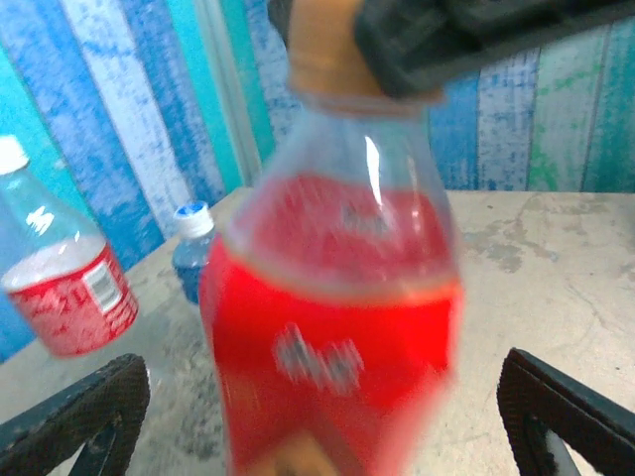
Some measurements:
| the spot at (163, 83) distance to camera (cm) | 67.0 |
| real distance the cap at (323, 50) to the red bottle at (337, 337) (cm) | 4.9 |
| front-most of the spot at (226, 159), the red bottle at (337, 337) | red bottle at (337, 337) |
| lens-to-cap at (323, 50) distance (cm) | 6.3 |
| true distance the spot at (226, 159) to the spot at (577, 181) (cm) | 65.7 |
